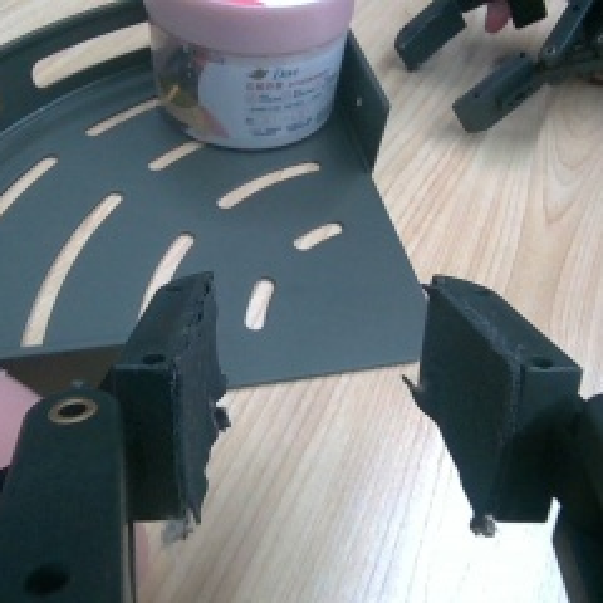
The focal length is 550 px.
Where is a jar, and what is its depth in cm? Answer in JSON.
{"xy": [247, 54], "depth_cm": 22.2}
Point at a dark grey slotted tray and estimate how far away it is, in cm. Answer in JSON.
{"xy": [342, 325], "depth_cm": 21.1}
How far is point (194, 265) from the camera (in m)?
0.224
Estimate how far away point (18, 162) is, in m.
0.249
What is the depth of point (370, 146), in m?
0.258
